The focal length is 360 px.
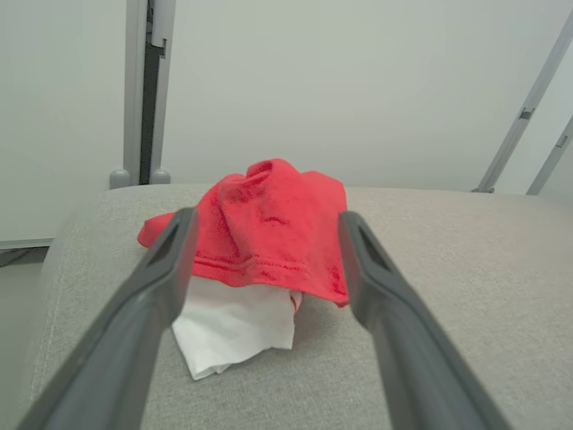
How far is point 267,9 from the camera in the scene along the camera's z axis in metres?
0.646

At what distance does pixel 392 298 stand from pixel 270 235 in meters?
0.142

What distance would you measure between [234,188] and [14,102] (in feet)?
1.816

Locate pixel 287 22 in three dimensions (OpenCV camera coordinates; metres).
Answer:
(0.001, -0.376, 0.673)

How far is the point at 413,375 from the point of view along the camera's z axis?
6.3 centimetres

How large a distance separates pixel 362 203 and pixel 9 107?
23.76 inches

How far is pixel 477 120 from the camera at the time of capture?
3.437 ft

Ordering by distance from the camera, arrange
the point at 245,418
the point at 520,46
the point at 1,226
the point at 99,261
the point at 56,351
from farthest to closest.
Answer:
the point at 520,46 → the point at 1,226 → the point at 99,261 → the point at 56,351 → the point at 245,418

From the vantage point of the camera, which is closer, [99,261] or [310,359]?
[310,359]

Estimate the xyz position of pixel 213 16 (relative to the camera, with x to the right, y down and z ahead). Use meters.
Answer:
(-0.132, -0.359, 0.617)

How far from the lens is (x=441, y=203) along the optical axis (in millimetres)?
566

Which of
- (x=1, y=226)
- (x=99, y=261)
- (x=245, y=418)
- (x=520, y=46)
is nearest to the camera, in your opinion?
(x=245, y=418)

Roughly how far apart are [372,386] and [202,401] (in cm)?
12.0

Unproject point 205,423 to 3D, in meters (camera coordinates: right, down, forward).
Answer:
(-0.050, 0.127, 0.215)

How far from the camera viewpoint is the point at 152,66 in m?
0.630

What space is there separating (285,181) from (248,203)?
30 mm

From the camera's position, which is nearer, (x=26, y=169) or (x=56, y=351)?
(x=56, y=351)

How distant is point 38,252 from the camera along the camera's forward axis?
788mm

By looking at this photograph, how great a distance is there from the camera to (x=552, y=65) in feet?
3.193

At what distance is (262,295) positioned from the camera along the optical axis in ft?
0.818

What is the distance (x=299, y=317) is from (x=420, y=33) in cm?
77.3

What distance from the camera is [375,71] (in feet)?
2.672

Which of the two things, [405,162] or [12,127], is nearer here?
[12,127]
